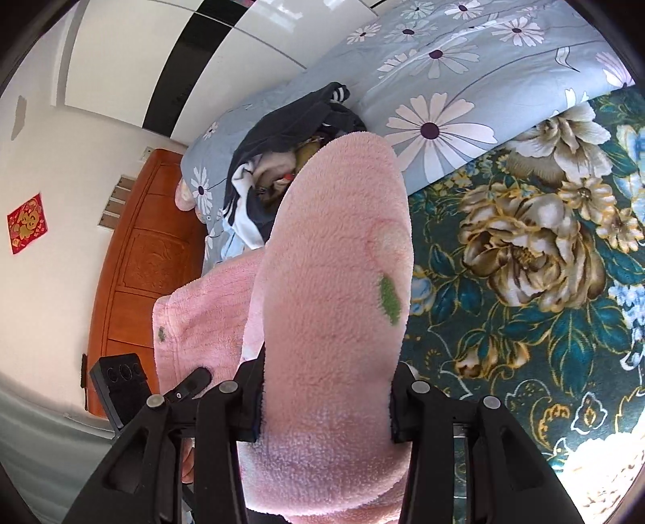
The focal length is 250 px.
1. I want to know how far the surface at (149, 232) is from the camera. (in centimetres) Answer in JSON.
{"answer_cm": 118}
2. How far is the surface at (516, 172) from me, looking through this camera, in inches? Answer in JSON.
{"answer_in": 10}
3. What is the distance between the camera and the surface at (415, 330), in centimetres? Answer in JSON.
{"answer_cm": 35}
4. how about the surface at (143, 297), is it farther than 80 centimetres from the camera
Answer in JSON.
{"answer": true}
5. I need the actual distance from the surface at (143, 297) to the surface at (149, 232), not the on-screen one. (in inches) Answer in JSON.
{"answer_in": 15}
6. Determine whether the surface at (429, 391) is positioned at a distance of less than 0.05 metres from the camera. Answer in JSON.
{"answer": false}
